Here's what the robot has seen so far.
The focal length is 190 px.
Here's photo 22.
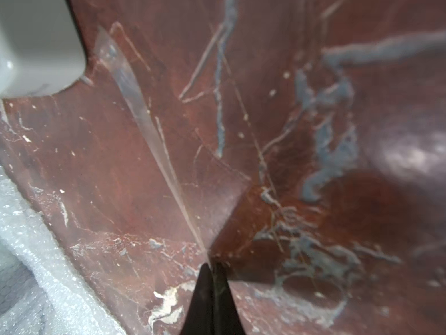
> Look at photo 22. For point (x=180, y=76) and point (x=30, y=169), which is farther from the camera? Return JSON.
{"estimate": "point (x=30, y=169)"}
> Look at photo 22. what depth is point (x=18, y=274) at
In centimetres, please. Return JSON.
{"estimate_cm": 26.9}
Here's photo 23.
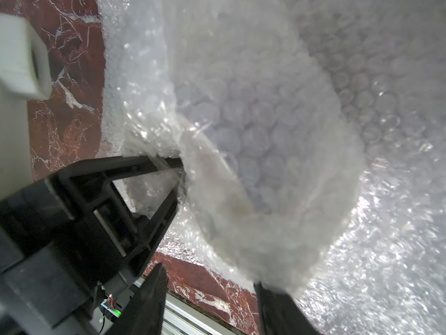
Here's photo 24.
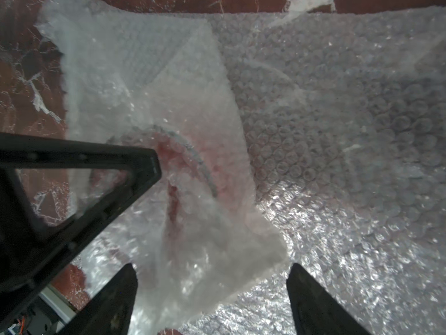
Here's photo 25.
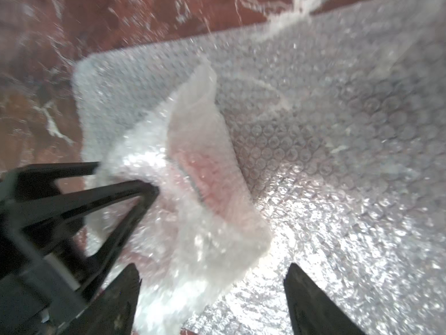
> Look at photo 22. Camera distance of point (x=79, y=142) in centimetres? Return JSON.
{"estimate_cm": 10.0}
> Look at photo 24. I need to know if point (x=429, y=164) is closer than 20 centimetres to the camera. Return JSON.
{"estimate": true}
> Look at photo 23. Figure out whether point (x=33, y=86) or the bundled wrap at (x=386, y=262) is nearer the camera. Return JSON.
{"estimate": "point (x=33, y=86)"}
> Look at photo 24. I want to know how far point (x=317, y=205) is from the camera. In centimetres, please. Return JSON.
{"estimate_cm": 16.3}
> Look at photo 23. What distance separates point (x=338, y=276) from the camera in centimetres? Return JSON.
{"estimate_cm": 17.9}
